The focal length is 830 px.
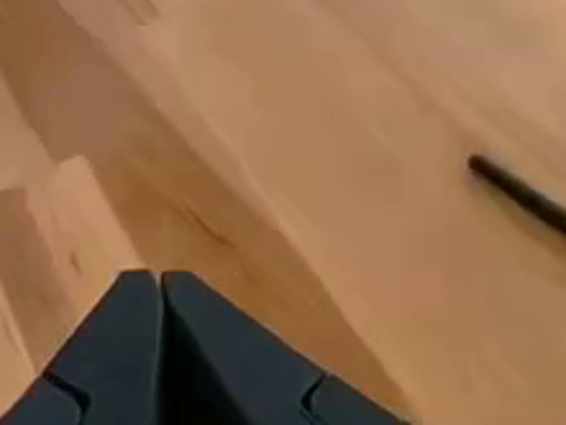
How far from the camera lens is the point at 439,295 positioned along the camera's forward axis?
0.827 ft

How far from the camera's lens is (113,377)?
73 millimetres

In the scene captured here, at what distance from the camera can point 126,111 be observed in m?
0.299

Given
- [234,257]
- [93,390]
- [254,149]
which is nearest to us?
[93,390]

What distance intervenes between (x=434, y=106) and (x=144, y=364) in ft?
0.751

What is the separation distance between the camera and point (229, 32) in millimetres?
319

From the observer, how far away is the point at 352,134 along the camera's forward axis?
28.7cm

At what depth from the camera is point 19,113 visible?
0.989ft

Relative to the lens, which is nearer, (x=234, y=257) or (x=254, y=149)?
(x=234, y=257)

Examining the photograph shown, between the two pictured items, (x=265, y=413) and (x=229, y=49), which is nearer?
(x=265, y=413)

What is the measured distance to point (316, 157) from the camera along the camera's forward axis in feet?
0.927

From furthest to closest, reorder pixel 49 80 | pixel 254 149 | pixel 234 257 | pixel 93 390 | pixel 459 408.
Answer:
pixel 49 80 → pixel 254 149 → pixel 234 257 → pixel 459 408 → pixel 93 390

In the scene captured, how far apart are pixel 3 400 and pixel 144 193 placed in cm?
8.3

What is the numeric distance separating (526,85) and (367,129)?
0.174 ft

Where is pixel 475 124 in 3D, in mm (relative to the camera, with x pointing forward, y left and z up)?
(286, -59, 29)

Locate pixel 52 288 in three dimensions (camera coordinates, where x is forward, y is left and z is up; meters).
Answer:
(0.258, 0.073, -0.024)

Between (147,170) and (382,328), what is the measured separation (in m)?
0.094

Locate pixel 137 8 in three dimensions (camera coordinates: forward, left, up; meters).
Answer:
(0.331, 0.059, 0.083)

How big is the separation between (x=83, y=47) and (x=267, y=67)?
75 mm

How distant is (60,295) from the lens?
0.256 m

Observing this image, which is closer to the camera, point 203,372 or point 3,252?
point 203,372

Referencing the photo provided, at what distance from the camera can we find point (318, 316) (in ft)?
0.818
